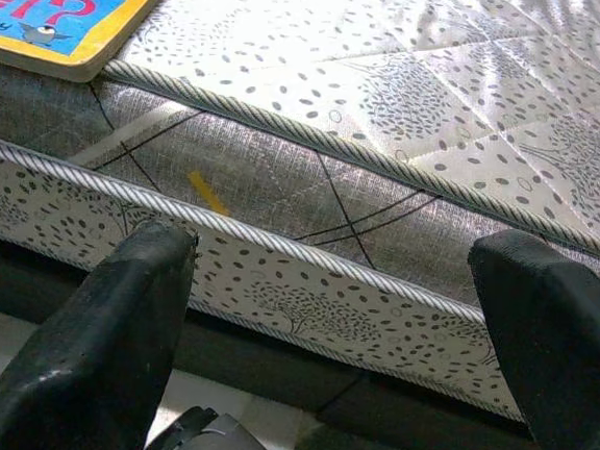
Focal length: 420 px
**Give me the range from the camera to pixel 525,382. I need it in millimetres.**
80 millimetres

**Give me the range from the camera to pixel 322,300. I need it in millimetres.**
304 millimetres

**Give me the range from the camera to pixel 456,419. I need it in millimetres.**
413 millimetres

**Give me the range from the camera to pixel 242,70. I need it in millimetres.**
271 millimetres

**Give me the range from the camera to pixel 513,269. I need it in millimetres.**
82 millimetres

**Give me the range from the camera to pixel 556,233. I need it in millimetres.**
248 millimetres

